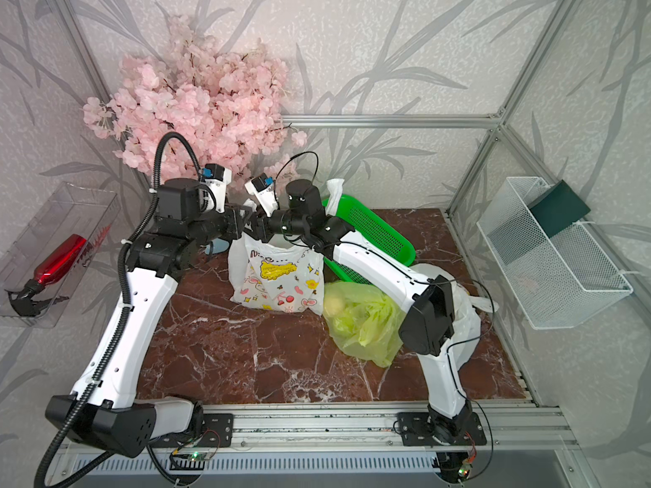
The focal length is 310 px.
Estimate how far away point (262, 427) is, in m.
0.77
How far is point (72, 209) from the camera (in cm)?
80.1
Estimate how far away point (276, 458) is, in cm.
71.6
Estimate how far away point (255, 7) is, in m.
0.76
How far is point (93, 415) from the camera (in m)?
0.37
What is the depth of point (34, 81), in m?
0.68
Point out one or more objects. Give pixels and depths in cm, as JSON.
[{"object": "white printed plastic bag", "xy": [487, 305], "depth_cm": 90.4}, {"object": "white wire mesh basket", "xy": [567, 283], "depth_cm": 61.6}, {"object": "dark green card", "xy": [559, 207], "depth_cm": 73.9}, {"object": "red spray bottle", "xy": [57, 264], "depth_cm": 64.3}]
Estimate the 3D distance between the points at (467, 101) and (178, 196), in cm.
91.5
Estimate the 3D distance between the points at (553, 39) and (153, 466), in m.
1.41
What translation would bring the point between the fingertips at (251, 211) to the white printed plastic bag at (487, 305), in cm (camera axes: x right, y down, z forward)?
66.7, 25.9, 20.9
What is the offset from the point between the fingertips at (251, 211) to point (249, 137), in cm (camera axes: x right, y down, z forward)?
-1.2, -18.8, 5.9
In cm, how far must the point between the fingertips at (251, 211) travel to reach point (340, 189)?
22.7
